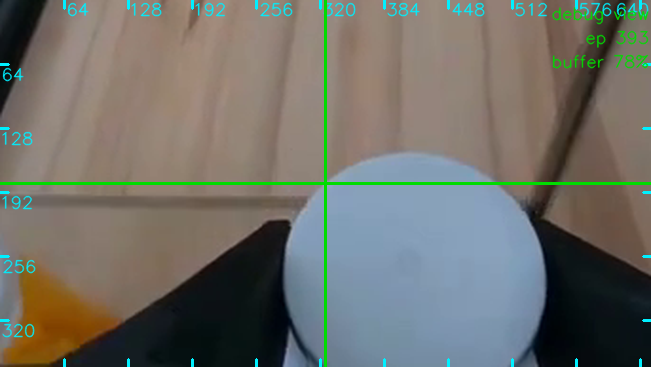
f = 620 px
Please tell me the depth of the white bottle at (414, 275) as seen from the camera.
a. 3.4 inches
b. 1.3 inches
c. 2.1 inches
a
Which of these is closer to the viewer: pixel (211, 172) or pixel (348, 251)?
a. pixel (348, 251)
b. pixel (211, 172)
a
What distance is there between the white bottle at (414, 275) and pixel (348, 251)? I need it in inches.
0.4 inches
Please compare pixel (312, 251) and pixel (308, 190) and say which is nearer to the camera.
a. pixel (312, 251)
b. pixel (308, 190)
a
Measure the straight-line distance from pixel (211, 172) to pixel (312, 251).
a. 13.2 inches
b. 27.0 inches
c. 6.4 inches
c
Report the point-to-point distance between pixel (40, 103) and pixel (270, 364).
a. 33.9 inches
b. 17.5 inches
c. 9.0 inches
c
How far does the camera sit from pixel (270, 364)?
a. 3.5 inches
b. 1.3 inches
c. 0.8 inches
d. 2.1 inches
a
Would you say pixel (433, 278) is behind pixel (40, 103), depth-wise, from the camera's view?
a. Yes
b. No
b
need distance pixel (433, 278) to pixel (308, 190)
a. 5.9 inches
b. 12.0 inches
a
